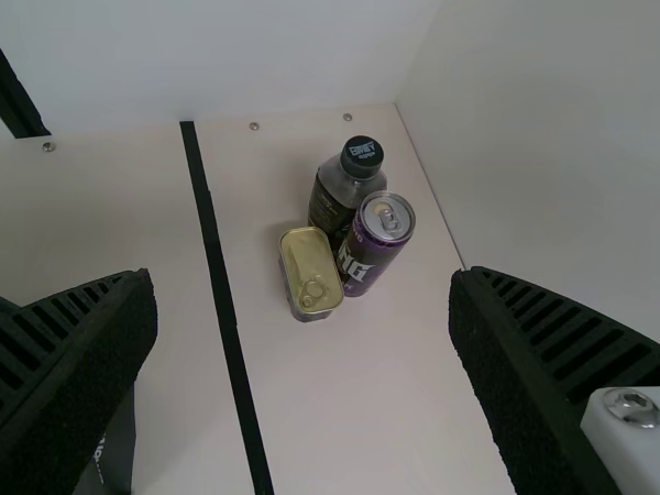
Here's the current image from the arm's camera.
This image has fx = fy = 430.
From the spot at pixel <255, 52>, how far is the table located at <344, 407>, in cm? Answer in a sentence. The actual distance between the spot at pixel <255, 52> and the table located at <344, 407> is close to 42.5cm.
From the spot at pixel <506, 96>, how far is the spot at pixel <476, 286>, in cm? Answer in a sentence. The actual distance between the spot at pixel <506, 96> and the spot at pixel <476, 286> is close to 42.0cm.
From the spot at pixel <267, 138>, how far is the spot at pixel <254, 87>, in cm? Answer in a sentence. The actual distance between the spot at pixel <267, 138> and the spot at pixel <254, 87> is close to 6.8cm.
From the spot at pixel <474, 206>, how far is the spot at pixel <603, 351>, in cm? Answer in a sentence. The actual distance between the spot at pixel <474, 206> and the spot at pixel <603, 351> is close to 48.4cm.
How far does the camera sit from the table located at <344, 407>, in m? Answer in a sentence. The estimated depth of the table located at <344, 407> from the camera is 0.466m.
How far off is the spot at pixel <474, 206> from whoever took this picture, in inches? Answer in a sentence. The estimated depth of the spot at pixel <474, 206> from the camera is 21.1in.
